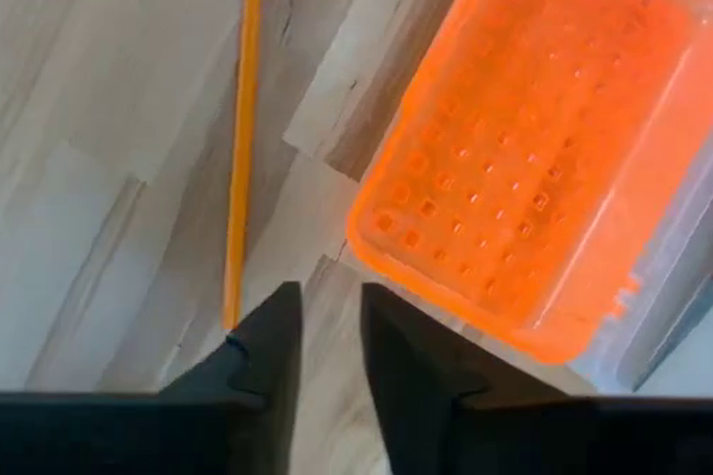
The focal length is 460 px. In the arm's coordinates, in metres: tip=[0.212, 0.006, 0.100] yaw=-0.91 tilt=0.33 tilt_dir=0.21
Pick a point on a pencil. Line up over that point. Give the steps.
Pencil: at (245, 117)
Where the gripper would land: (285, 253)
Offset right in the picture ≈ -0.019 m
Offset up in the picture ≈ 0.065 m
Picture right, in the arm's axes = (cos(yaw), sin(yaw)) = (cos(-0.91), sin(-0.91)) = (0.614, -0.790)
Picture up, in the arm's axes = (-sin(yaw), cos(yaw)) = (0.790, 0.614)
Move = offset right · picture right + offset up · picture up = -0.019 · (0.614, -0.790) + 0.065 · (0.790, 0.614) = (0.040, 0.055) m
Target = tip + move = (0.212, 0.006) + (0.040, 0.055) = (0.252, 0.061) m
Length of the move = √(0.040² + 0.055²) = 0.068 m
Lined up to begin with (within 0.02 m)? 0.068 ≥ 0.02, so no
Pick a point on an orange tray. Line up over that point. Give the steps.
Orange tray: at (567, 93)
Where the gripper would land: (285, 253)
Offset right in the picture ≈ 0.147 m
Offset up in the picture ≈ 0.082 m
Picture right, in the arm's axes = (cos(yaw), sin(yaw)) = (cos(-0.91), sin(-0.91)) = (0.614, -0.790)
Picture up, in the arm's axes = (-sin(yaw), cos(yaw)) = (0.790, 0.614)
Move = offset right · picture right + offset up · picture up = 0.147 · (0.614, -0.790) + 0.082 · (0.790, 0.614) = (0.155, -0.066) m
Target = tip + move = (0.212, 0.006) + (0.155, -0.066) = (0.367, -0.060) m
Length of the move = √(0.155² + (-0.066)²) = 0.168 m
Lined up to begin with (within 0.02 m)? 0.168 ≥ 0.02, so no
